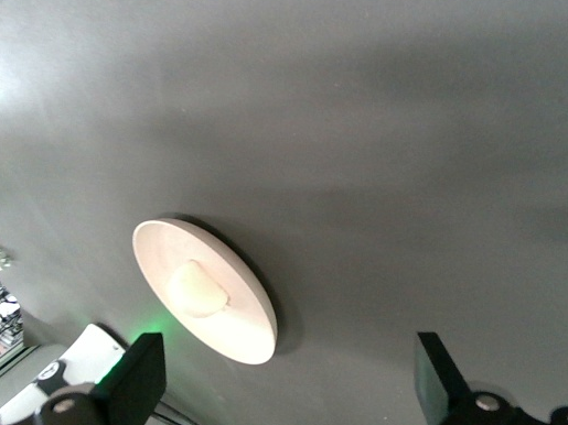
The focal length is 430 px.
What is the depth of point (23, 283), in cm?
109.3
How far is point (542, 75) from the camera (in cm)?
18.8
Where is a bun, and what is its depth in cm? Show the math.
Pixel: (197, 290)
Endpoints: (173, 274), (213, 314)
Size in pixels = sqrt((213 - 173)^2 + (314 - 274)^2) = 57 px
Real size ≈ 6.2 cm
Distance from the camera = focal length * real size / size in pixels = 430 * 6.2 / 57 = 46.8 cm
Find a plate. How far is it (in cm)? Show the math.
Pixel: (244, 319)
Endpoints: (142, 222), (272, 352)
Size in pixels = sqrt((272 - 142)^2 + (352 - 222)^2) = 184 px
Real size ≈ 19.1 cm
Distance from the camera = focal length * real size / size in pixels = 430 * 19.1 / 184 = 44.6 cm
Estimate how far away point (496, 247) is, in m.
0.251
